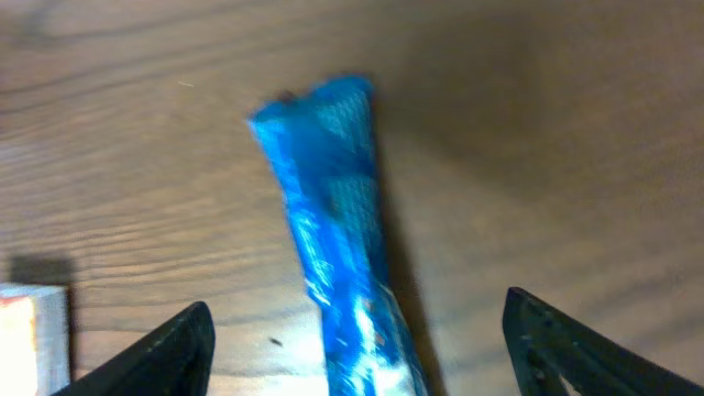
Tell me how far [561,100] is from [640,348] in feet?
0.38

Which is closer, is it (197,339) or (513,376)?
(197,339)

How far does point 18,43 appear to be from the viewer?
22.8 centimetres

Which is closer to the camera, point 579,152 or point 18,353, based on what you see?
point 579,152

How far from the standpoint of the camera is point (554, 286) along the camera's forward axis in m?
0.16

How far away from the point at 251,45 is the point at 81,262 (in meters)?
0.17

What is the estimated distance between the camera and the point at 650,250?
6.12 inches

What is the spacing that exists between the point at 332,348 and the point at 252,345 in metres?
0.06

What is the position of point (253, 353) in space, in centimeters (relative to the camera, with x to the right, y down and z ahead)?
(-5.3, 8.7, 19.7)

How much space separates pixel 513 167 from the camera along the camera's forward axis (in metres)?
0.17

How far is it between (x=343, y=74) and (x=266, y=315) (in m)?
0.14

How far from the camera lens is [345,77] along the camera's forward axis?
18.2 centimetres

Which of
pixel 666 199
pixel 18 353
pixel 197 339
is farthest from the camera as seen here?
pixel 18 353

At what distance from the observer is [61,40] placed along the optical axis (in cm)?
22.1

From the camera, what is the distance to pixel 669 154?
0.15m

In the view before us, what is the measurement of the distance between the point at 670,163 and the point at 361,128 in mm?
135

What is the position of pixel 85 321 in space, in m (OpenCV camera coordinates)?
(-0.165, 0.078, 0.221)

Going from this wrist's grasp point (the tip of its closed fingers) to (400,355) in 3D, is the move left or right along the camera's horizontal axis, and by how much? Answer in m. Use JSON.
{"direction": "right", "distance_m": 0.022}

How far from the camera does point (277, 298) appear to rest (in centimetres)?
19.4

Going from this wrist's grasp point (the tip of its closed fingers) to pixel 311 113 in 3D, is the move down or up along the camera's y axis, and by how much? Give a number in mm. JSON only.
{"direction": "up", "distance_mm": 72}

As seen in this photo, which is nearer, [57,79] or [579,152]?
[579,152]

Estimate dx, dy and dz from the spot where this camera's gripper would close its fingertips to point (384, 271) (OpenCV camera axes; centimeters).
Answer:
(1.6, -0.2, 6.0)

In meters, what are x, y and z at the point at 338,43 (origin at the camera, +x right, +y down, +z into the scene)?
(-0.005, -0.079, 0.184)

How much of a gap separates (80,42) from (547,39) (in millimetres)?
264

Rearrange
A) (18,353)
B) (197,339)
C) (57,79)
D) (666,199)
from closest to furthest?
(197,339)
(666,199)
(18,353)
(57,79)

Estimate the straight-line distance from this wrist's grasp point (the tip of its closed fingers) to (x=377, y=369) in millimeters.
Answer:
62

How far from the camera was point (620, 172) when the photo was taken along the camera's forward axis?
0.517 feet
